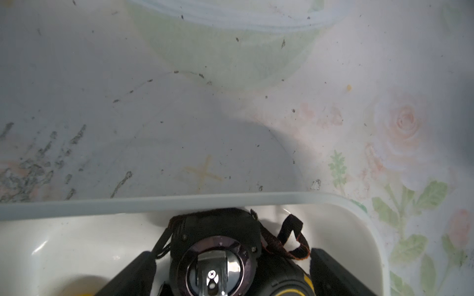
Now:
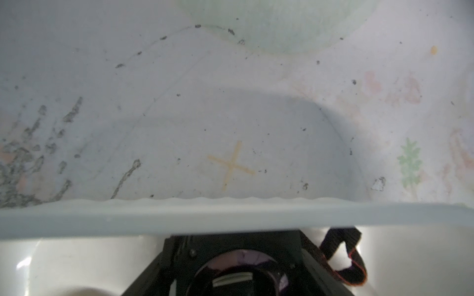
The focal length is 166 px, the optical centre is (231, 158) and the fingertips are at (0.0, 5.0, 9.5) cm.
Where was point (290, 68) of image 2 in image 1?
[246, 101]
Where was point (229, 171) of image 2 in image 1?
[201, 178]
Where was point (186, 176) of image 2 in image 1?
[168, 183]
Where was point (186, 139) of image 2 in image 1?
[168, 155]
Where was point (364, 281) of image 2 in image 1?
[308, 256]
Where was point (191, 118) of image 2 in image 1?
[172, 139]
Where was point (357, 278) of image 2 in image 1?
[304, 254]
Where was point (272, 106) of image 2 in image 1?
[233, 129]
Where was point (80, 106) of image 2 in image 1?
[84, 131]
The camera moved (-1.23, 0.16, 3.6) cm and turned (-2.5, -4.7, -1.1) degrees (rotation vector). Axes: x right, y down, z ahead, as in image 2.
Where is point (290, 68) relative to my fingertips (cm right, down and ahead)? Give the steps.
Match in image 1: (246, 101)
Lens distortion: small
With the camera's turn undone = (246, 101) rotated by (2.5, 4.7, 1.1) degrees = (261, 93)
Parallax in x = 261 - 290 = -29 px
Pixels from centre = 261 - 231 = 30 px
Depth = (focal length * move right - pixels from centre * move ahead) / parallax = (166 * (-1.23) - 30 * 3.6) / (-29) = (-204.18 - 108) / (-29) = -312.18 / (-29) = 10.8 cm
Right of the camera ~ 3.9 cm
Down from the camera ~ -5.5 cm
From the fingertips = (right, down, depth) - fingertips = (3.9, -5.5, 10.8) - (0.0, 5.0, 9.5) = (3.9, -10.5, 1.3) cm
Would closing now pinch that exact spot? no
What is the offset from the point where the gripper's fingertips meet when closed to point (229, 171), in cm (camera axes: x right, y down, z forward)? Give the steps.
Match in image 1: (201, 178)
Lens distortion: small
With the camera's turn undone = (201, 178) rotated by (2.5, 4.7, 1.1) degrees = (215, 170)
Parallax in x = 215 - 229 = -14 px
Pixels from centre = 215 - 231 = -16 px
Depth = (focal length * move right - pixels from centre * move ahead) / parallax = (166 * (-1.23) - (-16) * 3.6) / (-14) = (-204.18 - (-57.6)) / (-14) = -146.58 / (-14) = 10.5 cm
Right of the camera = (x - centre x) * depth / focal length = (229 - 231) * 10.5 / 166 = -0.1 cm
Down from the camera = (y - centre y) * depth / focal length = (171 - 158) * 10.5 / 166 = 0.8 cm
From the fingertips = (right, down, depth) - fingertips = (-0.1, 0.8, 10.5) - (0.0, 5.0, 9.5) = (-0.1, -4.2, 1.0) cm
Would closing now pinch that exact spot? no
